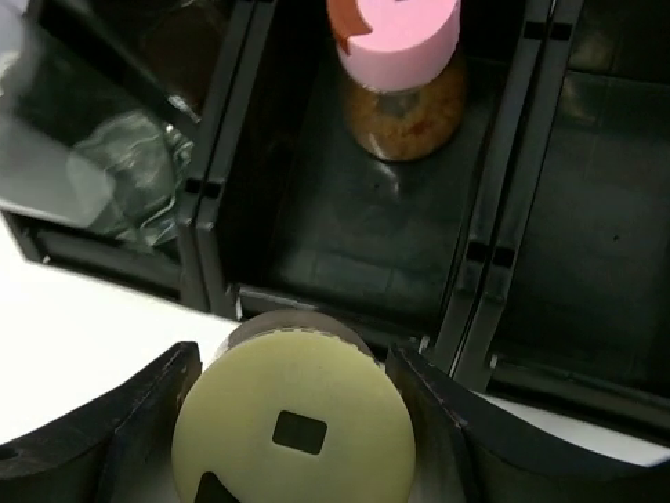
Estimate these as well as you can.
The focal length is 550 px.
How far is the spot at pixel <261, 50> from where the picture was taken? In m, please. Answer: 0.236 m
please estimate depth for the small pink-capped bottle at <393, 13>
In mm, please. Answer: 196 mm
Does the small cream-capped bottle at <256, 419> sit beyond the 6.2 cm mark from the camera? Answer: Yes
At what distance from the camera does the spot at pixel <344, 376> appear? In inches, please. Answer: 4.1 in
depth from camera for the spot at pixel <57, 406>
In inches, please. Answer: 12.3 in
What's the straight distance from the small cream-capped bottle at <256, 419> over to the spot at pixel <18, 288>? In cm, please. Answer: 29.5 cm
